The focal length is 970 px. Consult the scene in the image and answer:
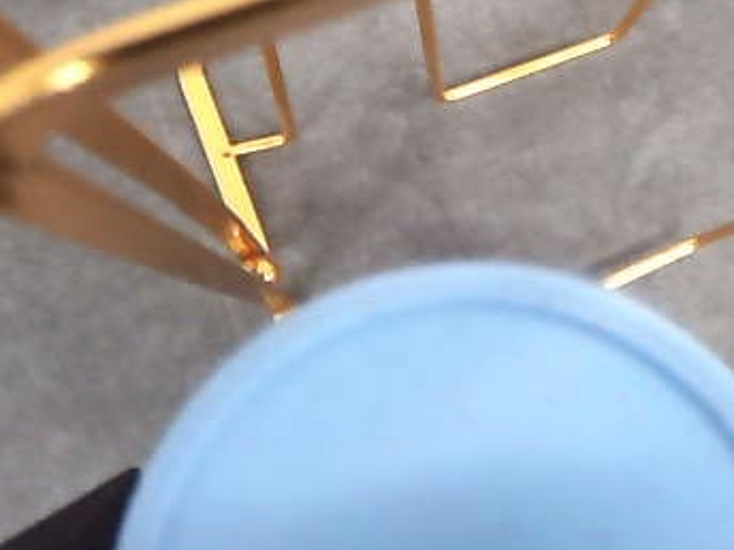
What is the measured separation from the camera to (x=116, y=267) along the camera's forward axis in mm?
231

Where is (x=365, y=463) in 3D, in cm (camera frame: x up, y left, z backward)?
(-1.6, 0.0, -8.4)

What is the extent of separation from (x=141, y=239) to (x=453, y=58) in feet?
0.467

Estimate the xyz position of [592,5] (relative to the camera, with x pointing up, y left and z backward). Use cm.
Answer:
(6.6, -5.4, -23.0)

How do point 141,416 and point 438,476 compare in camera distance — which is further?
point 141,416

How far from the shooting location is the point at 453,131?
0.229 meters

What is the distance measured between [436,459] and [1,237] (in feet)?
0.577

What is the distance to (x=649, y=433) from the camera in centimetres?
8.2

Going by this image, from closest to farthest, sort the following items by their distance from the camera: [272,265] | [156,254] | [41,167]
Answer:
[41,167] → [156,254] → [272,265]

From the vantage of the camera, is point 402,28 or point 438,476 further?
point 402,28

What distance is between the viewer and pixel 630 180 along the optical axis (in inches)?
8.88

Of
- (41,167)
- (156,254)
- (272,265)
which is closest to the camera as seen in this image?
(41,167)

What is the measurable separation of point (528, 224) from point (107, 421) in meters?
0.105

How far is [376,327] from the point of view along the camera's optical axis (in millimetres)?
86

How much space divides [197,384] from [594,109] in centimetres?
11.3

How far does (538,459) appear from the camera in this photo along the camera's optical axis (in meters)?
0.082

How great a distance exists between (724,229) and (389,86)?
8.7 centimetres

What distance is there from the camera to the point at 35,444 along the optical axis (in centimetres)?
22.7

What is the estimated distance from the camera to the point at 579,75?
9.02 inches

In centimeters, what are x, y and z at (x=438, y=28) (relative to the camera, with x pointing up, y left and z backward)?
(5.9, -1.7, -23.1)

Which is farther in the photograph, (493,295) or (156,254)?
(156,254)

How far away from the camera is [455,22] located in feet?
0.758
